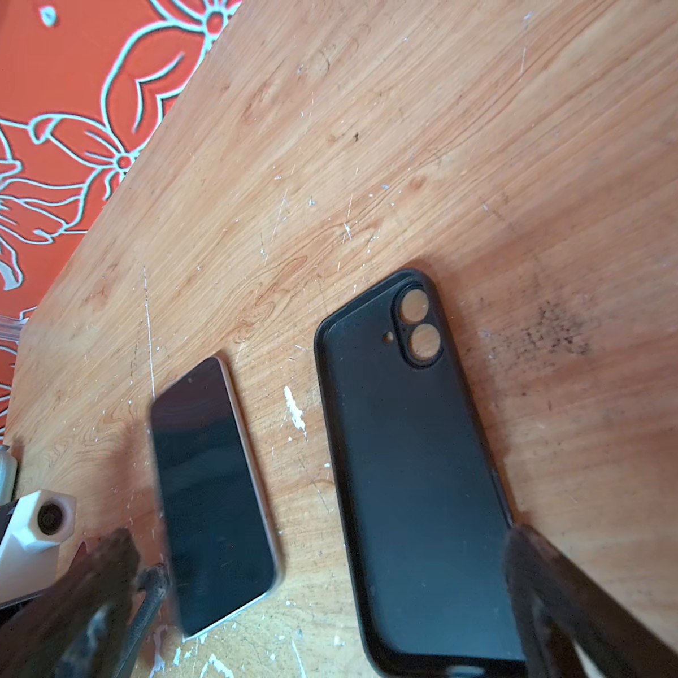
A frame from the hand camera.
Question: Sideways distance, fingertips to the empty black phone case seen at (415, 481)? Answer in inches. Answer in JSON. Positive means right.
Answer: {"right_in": 1.5}

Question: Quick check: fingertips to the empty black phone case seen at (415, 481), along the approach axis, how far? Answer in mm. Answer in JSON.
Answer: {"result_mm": 55}

